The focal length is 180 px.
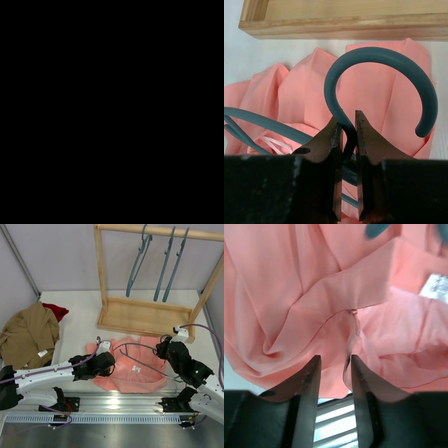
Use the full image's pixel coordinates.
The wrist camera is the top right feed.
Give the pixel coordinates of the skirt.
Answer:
(385, 93)

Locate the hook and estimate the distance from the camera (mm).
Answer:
(385,58), 89 mm

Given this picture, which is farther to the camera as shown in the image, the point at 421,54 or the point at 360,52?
the point at 421,54

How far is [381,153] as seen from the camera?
68 millimetres

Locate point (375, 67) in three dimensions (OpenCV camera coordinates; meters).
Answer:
(0.056, -0.064, 0.269)

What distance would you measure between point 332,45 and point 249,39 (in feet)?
0.778

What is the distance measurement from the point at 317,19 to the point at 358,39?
75 millimetres

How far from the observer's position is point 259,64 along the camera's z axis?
0.428 meters

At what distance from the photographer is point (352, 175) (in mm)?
117

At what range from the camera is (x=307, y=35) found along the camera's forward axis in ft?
1.161

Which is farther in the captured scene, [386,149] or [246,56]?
[246,56]

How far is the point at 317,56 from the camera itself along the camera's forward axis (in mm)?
319

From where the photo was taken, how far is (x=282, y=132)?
14.7 cm

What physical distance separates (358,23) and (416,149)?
199mm

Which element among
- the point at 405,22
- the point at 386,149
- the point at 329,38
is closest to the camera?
the point at 386,149

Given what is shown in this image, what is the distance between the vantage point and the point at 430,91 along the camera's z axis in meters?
0.093

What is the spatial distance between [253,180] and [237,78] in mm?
483

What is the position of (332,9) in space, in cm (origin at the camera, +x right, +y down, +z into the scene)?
(-0.7, -19.1, 35.1)

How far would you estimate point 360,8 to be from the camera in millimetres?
326
